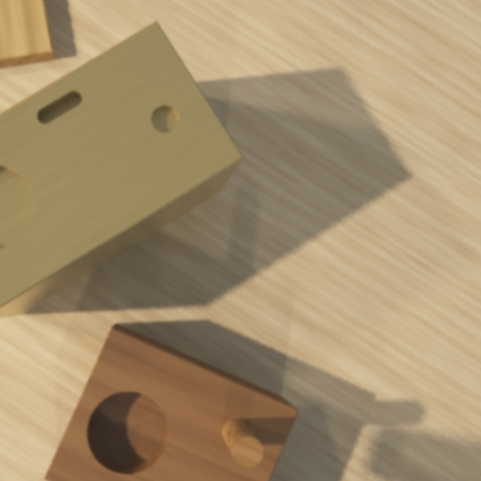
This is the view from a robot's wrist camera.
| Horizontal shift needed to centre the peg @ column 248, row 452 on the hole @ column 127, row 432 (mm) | 37 |
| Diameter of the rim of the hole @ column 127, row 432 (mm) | 28 |
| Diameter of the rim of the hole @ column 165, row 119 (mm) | 8 |
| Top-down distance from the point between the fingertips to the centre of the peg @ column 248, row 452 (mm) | 24 |
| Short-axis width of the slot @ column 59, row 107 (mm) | 5 |
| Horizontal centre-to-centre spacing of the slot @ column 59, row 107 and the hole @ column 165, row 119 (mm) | 32 |
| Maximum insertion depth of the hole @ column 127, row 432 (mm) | 12 |
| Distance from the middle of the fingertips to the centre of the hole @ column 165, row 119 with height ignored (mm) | 110 |
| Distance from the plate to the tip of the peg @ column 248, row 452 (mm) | 30 |
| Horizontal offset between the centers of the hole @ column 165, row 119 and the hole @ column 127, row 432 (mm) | 100 |
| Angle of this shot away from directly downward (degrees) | 9 |
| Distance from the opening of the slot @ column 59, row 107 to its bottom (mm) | 6 |
